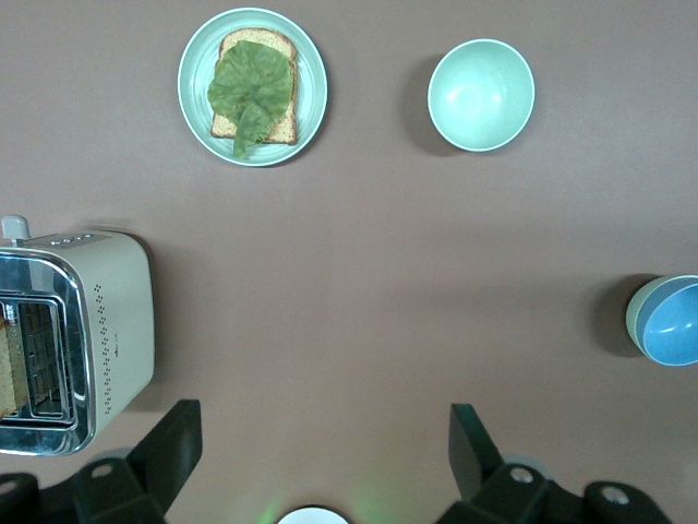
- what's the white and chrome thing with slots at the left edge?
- It's a toaster.
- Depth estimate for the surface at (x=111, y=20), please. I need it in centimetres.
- 56.3 cm
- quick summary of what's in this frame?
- A top-down view of a tabletop with a toaster on the left, a plate of bread and a green leaf, a mint bowl, a blue bowl or cup at the right edge, and dark gripper parts along the bottom.
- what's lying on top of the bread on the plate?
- A green leaf is lying on top of the bread.
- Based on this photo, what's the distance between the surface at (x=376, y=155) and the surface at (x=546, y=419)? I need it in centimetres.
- 49.9 cm
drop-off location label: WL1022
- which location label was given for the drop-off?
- The drop-off location label is WL1022.
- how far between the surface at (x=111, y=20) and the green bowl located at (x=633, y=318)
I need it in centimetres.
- 83.1 cm
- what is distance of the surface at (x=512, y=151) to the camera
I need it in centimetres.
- 59.6 cm
